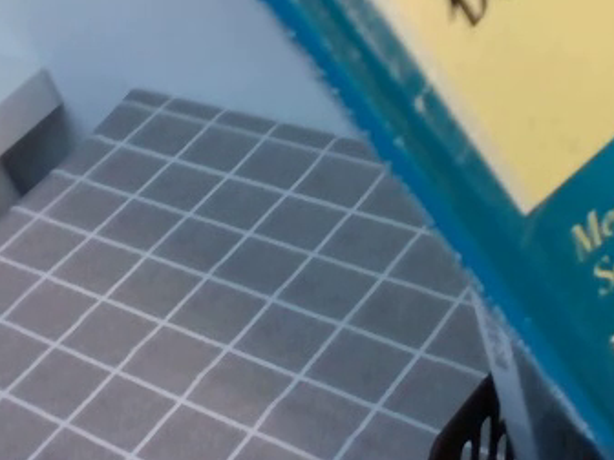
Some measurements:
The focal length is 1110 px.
**How far into the scene is point column 444, row 449, counting from the camera (cm)? Return JSON.**
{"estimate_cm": 38.1}

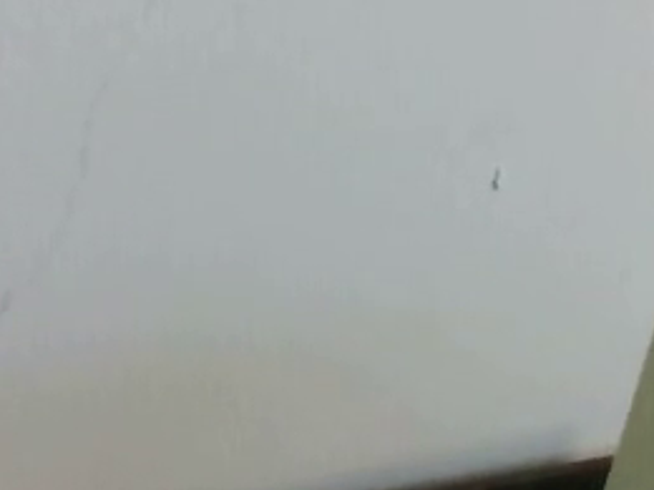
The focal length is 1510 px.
**How far into the scene is point column 549, row 443, counting from the camera (cm)? Return JSON.**
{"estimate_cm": 38.3}

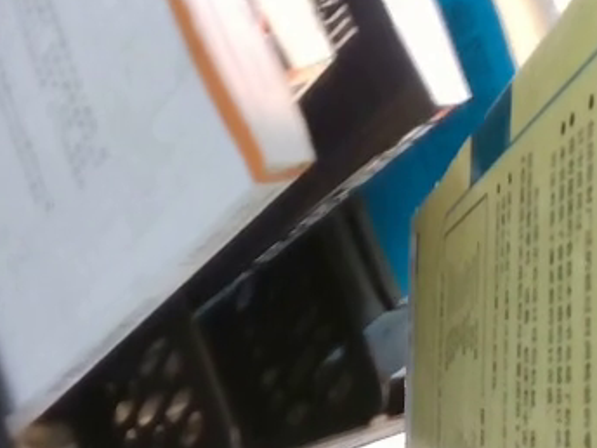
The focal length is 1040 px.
**How far into the scene is point column 278, row 162, counting from the camera (cm)? Return JSON.**
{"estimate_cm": 23.2}

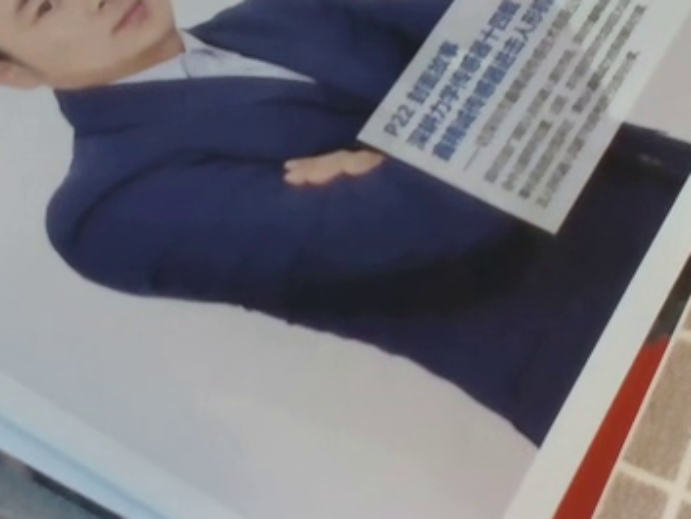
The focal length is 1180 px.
**How far into the scene is point column 8, row 196, counting from the camera (cm)? Return JSON.**
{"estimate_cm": 26.4}

